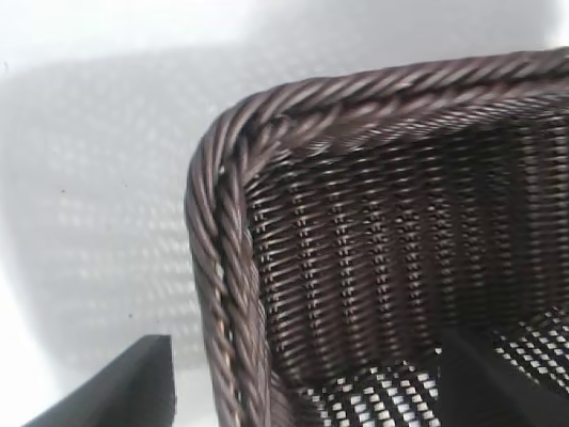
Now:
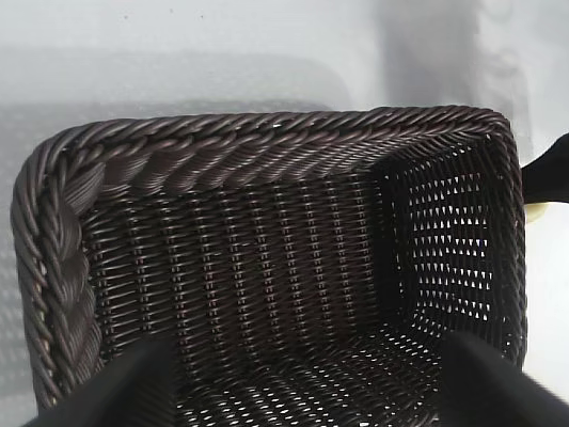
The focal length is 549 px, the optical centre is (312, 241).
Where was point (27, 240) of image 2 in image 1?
[203, 239]
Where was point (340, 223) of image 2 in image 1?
[534, 181]
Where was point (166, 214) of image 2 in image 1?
[330, 177]
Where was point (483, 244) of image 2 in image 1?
out of view
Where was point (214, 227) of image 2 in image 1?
[384, 192]
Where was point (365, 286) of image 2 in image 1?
[560, 256]
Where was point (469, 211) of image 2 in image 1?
out of view
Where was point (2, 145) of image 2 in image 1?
[156, 101]
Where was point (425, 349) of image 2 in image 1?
out of view
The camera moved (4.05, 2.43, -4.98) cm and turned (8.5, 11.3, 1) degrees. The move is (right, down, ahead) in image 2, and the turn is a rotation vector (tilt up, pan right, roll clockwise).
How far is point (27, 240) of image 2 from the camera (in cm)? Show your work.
Same point in image 1: (203, 239)
Lens distortion: small
With the camera's turn undone = (203, 239) rotated by (-8.5, -11.3, -1) degrees = (83, 327)
Disparity in y = 327 − 240 = 87 px
Pixels from centre = 327 − 241 = 86 px
Depth = (focal length × move down − pixels from centre × move ahead) ÷ disparity = (549 × 2.43 − 86 × (-4.98)) ÷ 87 = (1334.07 − (-428.28)) ÷ 87 = 1762.35 ÷ 87 = 20.3 cm
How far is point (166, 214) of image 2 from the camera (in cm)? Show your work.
Same point in image 1: (330, 177)
Lens distortion: small
With the camera's turn undone = (330, 177) rotated by (-8.5, -11.3, -1) degrees = (221, 259)
Disparity in x = 221 − 166 = 55 px
Pixels from centre = 221 − 312 = -91 px
Depth = (focal length × move right − pixels from centre × move ahead) ÷ disparity = (549 × 4.05 − (-91) × (-4.98)) ÷ 55 = (2223.45 − 453.18) ÷ 55 = 1770.27 ÷ 55 = 32.2 cm
